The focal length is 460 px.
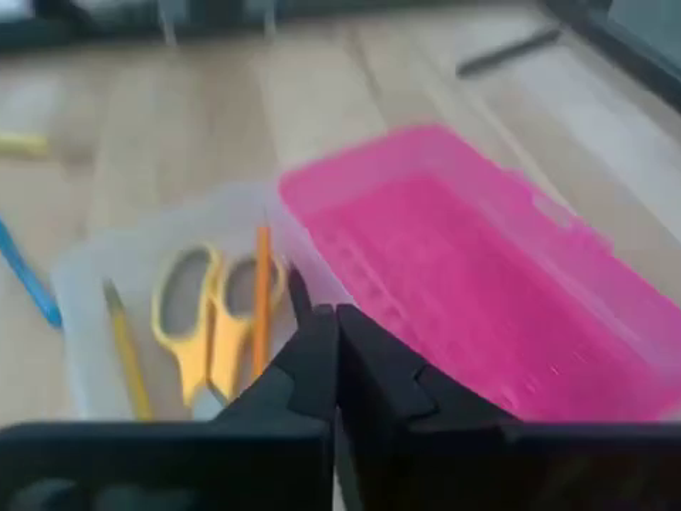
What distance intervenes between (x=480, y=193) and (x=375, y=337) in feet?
0.83

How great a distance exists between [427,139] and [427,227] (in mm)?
69

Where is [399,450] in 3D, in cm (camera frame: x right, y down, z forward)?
(0.8, 2.7, 6.5)

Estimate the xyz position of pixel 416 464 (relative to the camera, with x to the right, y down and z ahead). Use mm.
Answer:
(10, 27, 60)

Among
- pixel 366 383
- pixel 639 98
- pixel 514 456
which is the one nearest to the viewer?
pixel 514 456

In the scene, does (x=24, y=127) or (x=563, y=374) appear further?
(x=24, y=127)

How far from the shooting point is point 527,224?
299 millimetres

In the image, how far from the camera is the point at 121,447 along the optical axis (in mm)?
32

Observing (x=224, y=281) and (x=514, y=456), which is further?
(x=224, y=281)

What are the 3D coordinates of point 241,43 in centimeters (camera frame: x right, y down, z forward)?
(-10.4, -22.4, 47.7)

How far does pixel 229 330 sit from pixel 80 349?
0.283ft

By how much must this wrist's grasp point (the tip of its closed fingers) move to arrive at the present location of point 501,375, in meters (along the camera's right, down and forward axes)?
(0.081, 0.043, 0.133)

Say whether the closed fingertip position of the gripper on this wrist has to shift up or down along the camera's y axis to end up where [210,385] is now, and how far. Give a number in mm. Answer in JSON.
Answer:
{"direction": "down", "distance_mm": 46}

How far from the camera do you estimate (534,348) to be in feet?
0.83

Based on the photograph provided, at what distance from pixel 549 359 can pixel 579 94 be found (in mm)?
283

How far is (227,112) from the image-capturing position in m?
0.40

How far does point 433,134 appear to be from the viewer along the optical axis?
333 mm

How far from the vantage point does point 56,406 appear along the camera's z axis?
220 mm

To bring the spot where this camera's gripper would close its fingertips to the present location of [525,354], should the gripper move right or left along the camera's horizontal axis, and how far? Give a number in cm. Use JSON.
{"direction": "right", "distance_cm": 9.6}

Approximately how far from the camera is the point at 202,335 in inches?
9.34

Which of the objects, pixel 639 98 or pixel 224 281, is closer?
pixel 224 281

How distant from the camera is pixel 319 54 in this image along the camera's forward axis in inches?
18.25

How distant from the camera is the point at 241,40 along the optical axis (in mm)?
481

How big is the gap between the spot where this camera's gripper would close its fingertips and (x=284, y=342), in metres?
0.14

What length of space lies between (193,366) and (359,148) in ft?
0.58

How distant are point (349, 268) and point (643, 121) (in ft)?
0.96

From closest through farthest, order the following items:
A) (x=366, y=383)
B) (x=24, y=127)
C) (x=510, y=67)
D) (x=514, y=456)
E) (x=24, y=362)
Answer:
1. (x=514, y=456)
2. (x=366, y=383)
3. (x=24, y=362)
4. (x=24, y=127)
5. (x=510, y=67)
